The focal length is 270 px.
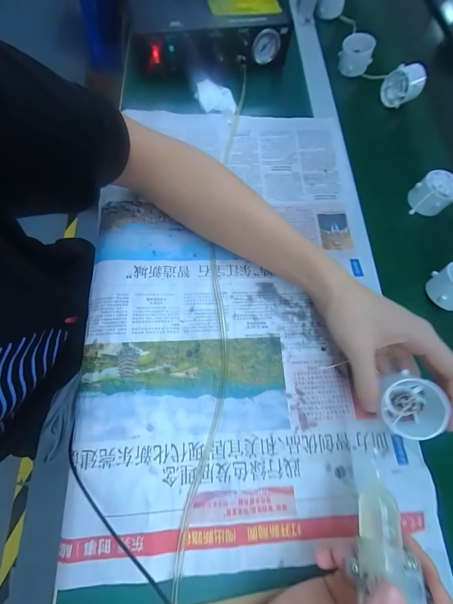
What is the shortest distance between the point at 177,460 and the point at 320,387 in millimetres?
160

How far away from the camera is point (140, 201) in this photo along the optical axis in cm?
34.1

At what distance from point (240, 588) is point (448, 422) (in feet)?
0.730

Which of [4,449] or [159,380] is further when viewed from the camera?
[4,449]

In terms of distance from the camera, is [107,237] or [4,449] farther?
[4,449]

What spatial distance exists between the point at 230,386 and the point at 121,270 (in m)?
0.180

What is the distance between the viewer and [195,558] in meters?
0.230

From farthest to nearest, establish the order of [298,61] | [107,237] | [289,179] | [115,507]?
[298,61] > [289,179] > [107,237] > [115,507]

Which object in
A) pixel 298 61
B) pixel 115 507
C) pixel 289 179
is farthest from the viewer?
pixel 298 61

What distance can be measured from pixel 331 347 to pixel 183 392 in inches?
6.61

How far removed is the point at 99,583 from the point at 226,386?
0.188 m

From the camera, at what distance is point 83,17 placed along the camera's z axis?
1.998 feet

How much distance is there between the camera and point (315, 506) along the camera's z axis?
24.6 cm

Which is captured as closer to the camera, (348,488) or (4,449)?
(348,488)

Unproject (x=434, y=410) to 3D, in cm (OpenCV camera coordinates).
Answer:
(19.3, 10.1, 24.8)

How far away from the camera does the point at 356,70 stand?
0.478 meters

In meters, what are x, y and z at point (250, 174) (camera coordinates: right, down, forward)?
(0.034, -0.182, 0.381)

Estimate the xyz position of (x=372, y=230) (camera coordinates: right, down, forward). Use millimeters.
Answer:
(571, -277, 1040)

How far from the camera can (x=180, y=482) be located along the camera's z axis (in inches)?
9.74

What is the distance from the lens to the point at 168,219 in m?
0.337

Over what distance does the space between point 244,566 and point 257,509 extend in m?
0.042

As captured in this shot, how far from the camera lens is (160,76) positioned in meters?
0.437

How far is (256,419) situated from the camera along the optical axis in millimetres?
268
